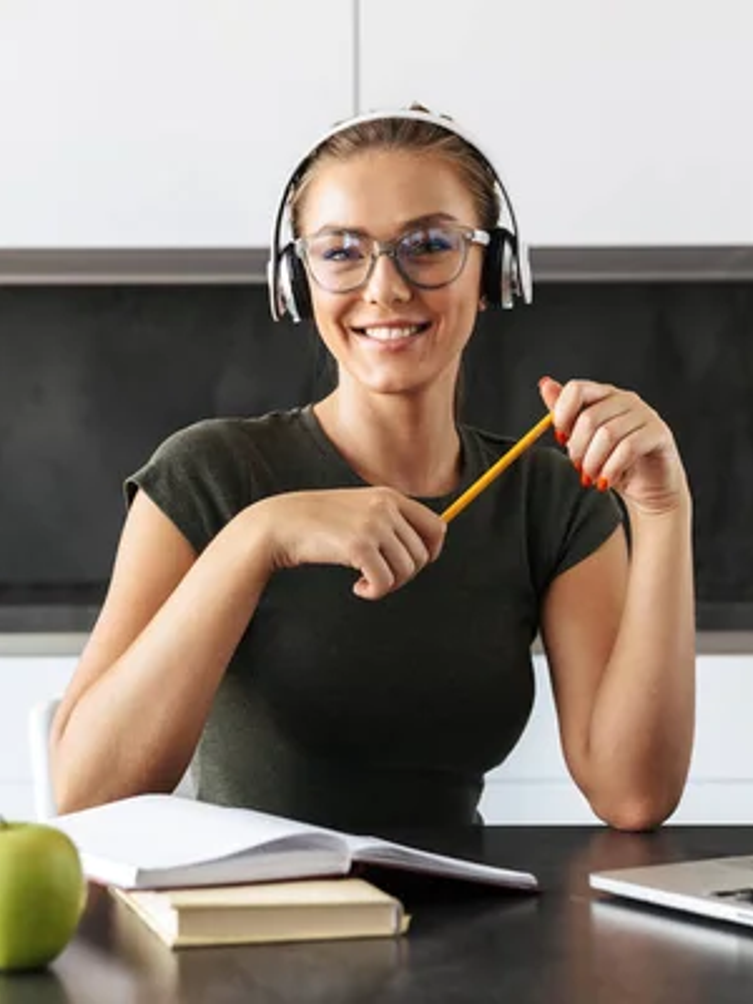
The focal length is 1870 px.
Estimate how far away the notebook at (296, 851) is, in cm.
115.6
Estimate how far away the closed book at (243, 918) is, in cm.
107.9
